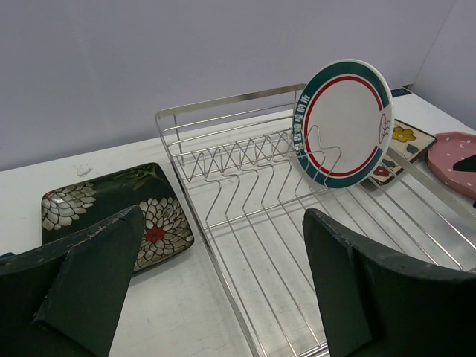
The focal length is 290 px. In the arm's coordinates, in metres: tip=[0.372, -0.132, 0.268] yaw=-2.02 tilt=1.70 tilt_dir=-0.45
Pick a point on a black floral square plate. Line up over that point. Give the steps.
Black floral square plate: at (76, 206)
Spot straight below the gripper: below the picture
Gap right in the picture ≈ -0.231 m
Gap up in the picture ≈ 0.208 m
Picture right, in the arm's axes = (cos(yaw), sin(yaw)) = (cos(-2.02), sin(-2.02)) = (-0.434, -0.901)
Picture up, in the arm's axes = (-sin(yaw), cos(yaw)) = (0.901, -0.434)
Move = gap right · picture right + gap up · picture up = -0.231 · (-0.434, -0.901) + 0.208 · (0.901, -0.434) = (0.288, 0.118) m
Goal = tip + move = (0.372, -0.132) + (0.288, 0.118) = (0.660, -0.014) m
Distance to move = √(0.288² + 0.118²) = 0.311 m
Already lined up (within 0.02 m)? 0.311 ≥ 0.02, so no
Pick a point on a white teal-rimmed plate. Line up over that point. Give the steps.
White teal-rimmed plate: at (343, 119)
Spot straight below the gripper: below the picture
Gap right in the picture ≈ 0.186 m
Gap up in the picture ≈ 0.309 m
Picture right, in the arm's axes = (cos(yaw), sin(yaw)) = (cos(-2.02), sin(-2.02)) = (-0.434, -0.901)
Picture up, in the arm's axes = (-sin(yaw), cos(yaw)) = (0.901, -0.434)
Move = gap right · picture right + gap up · picture up = 0.186 · (-0.434, -0.901) + 0.309 · (0.901, -0.434) = (0.198, -0.302) m
Goal = tip + move = (0.372, -0.132) + (0.198, -0.302) = (0.570, -0.434) m
Distance to move = √(0.198² + (-0.302)²) = 0.361 m
Already lined up (within 0.02 m)? 0.361 ≥ 0.02, so no
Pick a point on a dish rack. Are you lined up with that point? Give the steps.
Dish rack: at (248, 190)
Spot straight below the gripper: below the picture
Gap right in the picture ≈ 0.044 m
Gap up in the picture ≈ 0.266 m
Picture right, in the arm's axes = (cos(yaw), sin(yaw)) = (cos(-2.02), sin(-2.02)) = (-0.434, -0.901)
Picture up, in the arm's axes = (-sin(yaw), cos(yaw)) = (0.901, -0.434)
Move = gap right · picture right + gap up · picture up = 0.044 · (-0.434, -0.901) + 0.266 · (0.901, -0.434) = (0.221, -0.155) m
Goal = tip + move = (0.372, -0.132) + (0.221, -0.155) = (0.593, -0.287) m
Distance to move = √(0.221² + (-0.155)²) = 0.270 m
Lined up (within 0.02 m)? 0.270 ≥ 0.02, so no
